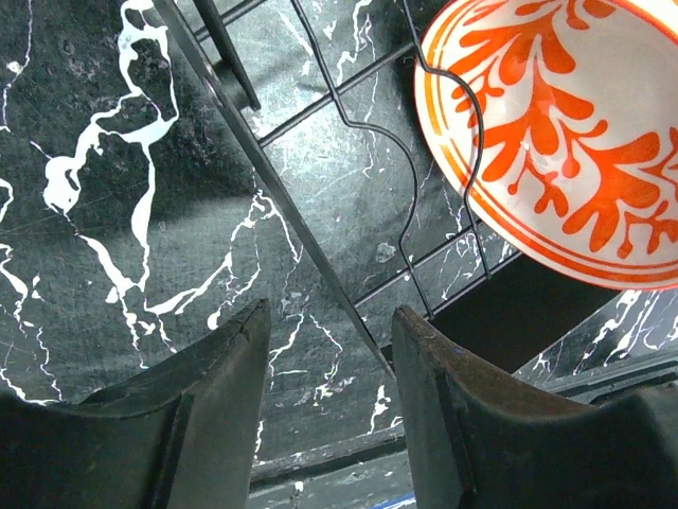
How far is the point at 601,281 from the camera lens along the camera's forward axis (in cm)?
17.0

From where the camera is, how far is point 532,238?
0.195 m

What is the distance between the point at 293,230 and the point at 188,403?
136mm

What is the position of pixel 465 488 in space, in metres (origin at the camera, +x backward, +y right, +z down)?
(-0.066, 0.018, 0.034)

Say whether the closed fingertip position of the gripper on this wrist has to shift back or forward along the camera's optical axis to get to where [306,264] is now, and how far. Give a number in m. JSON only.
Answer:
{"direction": "forward", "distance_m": 0.066}

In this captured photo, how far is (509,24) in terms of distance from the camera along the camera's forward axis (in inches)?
6.32

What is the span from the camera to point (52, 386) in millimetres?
193

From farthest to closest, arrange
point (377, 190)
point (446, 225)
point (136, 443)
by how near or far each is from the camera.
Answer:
1. point (446, 225)
2. point (377, 190)
3. point (136, 443)

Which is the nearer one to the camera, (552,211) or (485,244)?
(552,211)

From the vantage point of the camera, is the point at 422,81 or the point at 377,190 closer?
the point at 422,81

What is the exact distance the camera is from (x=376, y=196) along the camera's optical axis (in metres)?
0.212

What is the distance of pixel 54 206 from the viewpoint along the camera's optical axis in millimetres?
159

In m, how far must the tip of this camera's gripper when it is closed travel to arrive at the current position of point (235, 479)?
0.061

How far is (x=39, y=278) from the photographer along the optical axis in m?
0.169

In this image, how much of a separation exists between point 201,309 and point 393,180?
105 mm

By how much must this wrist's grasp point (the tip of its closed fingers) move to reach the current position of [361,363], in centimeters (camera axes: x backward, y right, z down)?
(-11.8, 1.7, 4.4)

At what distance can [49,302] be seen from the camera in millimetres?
175

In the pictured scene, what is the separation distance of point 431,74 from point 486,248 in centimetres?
11.9

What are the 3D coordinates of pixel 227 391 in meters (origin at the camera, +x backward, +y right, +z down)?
(-0.092, -0.023, 0.028)

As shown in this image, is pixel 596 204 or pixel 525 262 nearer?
pixel 596 204

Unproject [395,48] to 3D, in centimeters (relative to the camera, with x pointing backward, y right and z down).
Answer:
(-18.1, 2.2, -8.1)

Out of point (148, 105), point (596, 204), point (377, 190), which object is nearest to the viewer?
point (148, 105)

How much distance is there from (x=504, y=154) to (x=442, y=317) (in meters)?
0.081

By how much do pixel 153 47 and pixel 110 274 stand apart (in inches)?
3.41

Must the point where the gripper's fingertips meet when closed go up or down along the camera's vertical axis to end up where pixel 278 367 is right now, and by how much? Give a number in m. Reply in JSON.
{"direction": "down", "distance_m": 0.040}

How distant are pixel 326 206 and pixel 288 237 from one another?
2.2 cm

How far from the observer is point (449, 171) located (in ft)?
0.664
